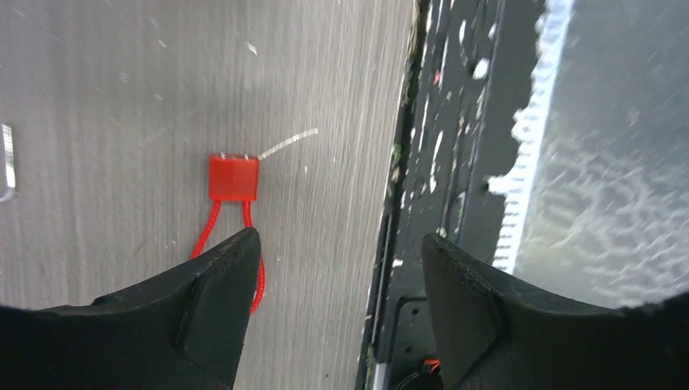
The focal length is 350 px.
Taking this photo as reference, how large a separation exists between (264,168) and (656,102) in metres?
0.369

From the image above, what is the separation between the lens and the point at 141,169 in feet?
0.800

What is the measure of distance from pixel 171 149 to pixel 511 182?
0.280m

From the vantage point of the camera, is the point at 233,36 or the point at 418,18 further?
the point at 418,18

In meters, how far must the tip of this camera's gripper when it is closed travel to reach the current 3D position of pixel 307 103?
0.143

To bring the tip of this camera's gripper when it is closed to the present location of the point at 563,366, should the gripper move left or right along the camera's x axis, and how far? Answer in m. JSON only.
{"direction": "right", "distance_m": 0.038}

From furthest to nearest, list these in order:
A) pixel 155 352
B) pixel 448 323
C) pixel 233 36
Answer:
pixel 233 36 → pixel 448 323 → pixel 155 352

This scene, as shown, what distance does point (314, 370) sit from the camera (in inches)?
12.46

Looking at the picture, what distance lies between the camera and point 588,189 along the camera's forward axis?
33.5cm

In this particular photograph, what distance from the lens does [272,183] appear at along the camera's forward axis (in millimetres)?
268

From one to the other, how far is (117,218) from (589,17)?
0.408 meters

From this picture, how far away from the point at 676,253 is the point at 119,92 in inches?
21.76

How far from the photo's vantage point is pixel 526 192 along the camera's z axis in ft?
1.049

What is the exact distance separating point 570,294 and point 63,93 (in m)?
0.470

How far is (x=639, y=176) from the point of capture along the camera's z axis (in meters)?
0.346

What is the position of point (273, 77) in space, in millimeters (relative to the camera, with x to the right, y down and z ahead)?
(-50, -85, 250)

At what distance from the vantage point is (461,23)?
0.892ft

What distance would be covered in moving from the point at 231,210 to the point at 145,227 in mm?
62

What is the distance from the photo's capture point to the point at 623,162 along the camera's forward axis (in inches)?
13.28

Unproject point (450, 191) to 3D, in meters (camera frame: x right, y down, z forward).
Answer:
(0.092, -0.005, 0.304)

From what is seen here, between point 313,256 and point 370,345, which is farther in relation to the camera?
point 370,345

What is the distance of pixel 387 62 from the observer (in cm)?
26.7

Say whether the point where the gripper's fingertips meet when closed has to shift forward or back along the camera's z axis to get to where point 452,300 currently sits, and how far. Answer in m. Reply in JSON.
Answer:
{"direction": "back", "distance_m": 0.044}

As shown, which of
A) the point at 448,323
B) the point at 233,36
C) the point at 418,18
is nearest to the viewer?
the point at 448,323

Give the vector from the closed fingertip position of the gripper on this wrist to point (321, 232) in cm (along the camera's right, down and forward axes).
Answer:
(-1.6, 1.1, 13.7)

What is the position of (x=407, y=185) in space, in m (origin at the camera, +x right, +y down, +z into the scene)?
(0.053, -0.010, 0.293)

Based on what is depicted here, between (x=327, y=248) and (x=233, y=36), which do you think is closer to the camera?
(x=233, y=36)
